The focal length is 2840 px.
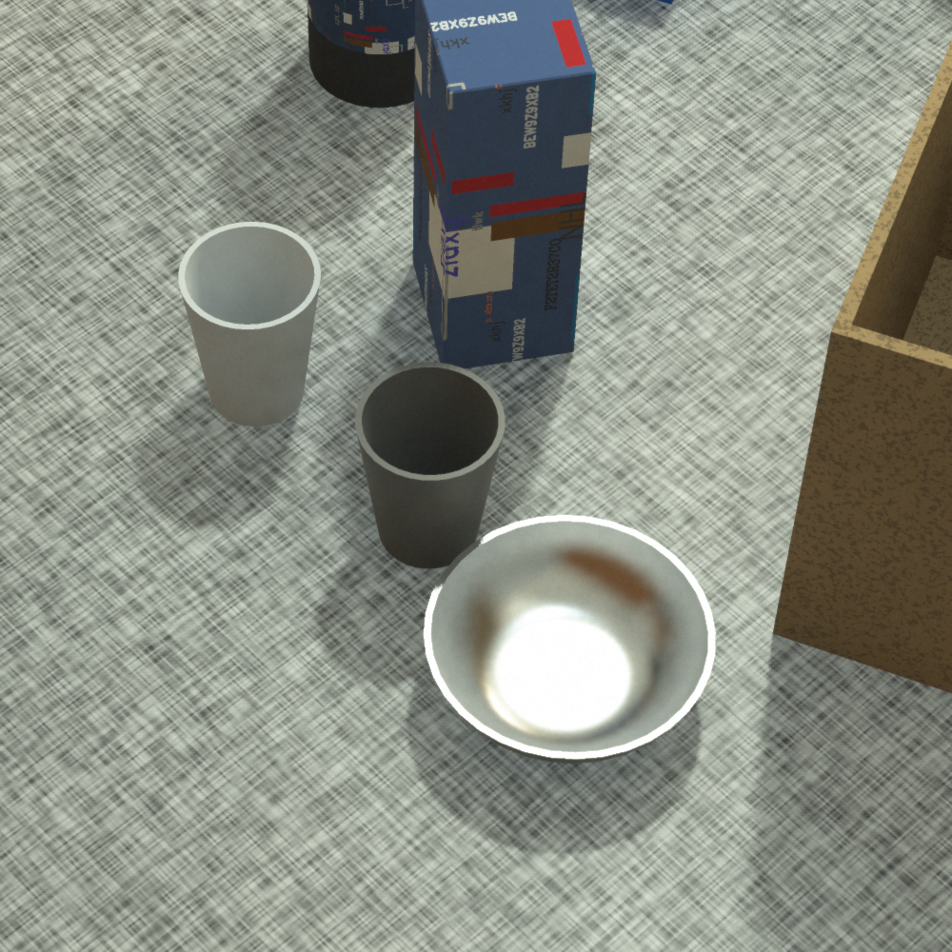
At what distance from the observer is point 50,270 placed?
144.7cm

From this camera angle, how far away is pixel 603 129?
1.52 m

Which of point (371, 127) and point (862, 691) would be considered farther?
point (371, 127)

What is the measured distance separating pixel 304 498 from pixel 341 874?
205mm

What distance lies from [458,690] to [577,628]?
7.2cm

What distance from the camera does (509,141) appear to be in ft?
4.23

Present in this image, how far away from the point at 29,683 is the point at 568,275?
0.32 meters

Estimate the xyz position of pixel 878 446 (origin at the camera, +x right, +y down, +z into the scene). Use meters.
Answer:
(0.169, -0.012, 1.193)

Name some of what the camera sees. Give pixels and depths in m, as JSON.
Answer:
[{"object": "bowl", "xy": [569, 639], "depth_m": 1.315}]

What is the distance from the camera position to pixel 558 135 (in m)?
1.29

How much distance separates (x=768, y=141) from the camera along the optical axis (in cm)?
151.4

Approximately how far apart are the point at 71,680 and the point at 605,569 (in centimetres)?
25.1

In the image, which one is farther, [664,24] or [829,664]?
[664,24]

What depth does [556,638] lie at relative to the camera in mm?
1315

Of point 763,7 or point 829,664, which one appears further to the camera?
point 763,7

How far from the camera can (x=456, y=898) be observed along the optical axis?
1237 millimetres

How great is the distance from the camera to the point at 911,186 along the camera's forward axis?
1.21m

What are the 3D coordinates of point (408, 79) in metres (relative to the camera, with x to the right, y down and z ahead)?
(-0.036, -0.211, 1.510)
